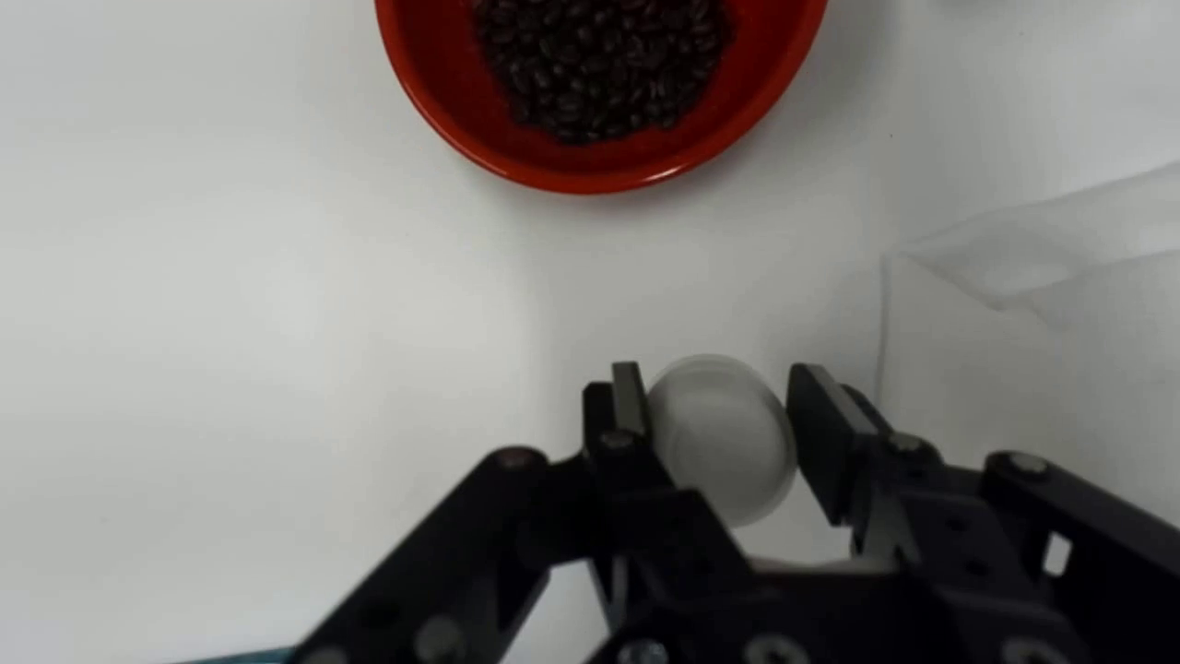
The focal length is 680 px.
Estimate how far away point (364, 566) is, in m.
0.327
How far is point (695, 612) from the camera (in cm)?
7.9
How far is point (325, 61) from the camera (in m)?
0.312
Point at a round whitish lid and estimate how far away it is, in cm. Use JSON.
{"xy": [724, 444], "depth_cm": 15.5}
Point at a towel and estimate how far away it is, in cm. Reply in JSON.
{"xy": [1024, 368], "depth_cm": 23.4}
